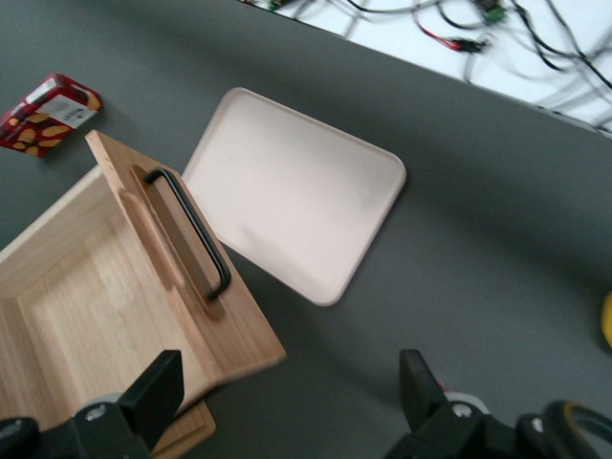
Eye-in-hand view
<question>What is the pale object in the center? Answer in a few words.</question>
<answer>A rectangular tray</answer>
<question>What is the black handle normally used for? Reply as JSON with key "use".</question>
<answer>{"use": "pulling the drawer open and pushing it closed"}</answer>
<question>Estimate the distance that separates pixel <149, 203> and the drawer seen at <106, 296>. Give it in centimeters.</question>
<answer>17.0 centimeters</answer>
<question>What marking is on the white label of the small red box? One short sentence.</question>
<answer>The white label has a barcode on it.</answer>
